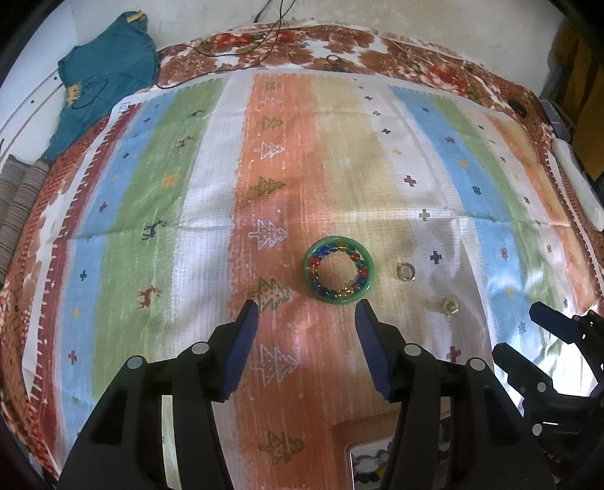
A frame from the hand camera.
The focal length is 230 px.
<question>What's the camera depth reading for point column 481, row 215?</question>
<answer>27.5 cm</answer>
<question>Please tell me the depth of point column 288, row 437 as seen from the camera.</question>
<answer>15.4 cm</answer>
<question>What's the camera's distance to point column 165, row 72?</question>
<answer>42.7 cm</answer>
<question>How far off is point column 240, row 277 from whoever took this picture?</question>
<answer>22.4 cm</answer>
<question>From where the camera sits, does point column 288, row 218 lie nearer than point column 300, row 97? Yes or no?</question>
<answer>yes</answer>
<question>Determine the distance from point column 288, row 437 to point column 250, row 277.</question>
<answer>16.1 cm</answer>
